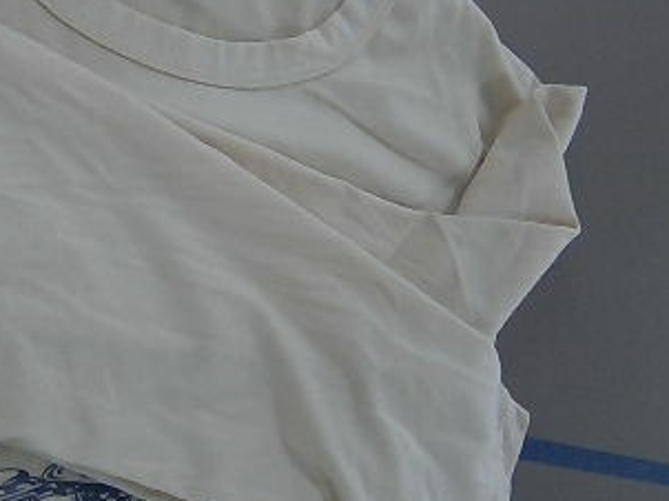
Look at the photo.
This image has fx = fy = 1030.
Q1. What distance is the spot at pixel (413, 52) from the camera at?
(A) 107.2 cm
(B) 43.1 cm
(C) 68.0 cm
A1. B

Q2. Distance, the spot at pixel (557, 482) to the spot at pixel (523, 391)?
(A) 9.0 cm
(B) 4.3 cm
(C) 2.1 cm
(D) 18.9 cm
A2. B

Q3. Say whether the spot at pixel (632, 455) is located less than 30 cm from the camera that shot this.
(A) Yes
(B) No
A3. B

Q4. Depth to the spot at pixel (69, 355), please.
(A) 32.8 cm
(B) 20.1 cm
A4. A

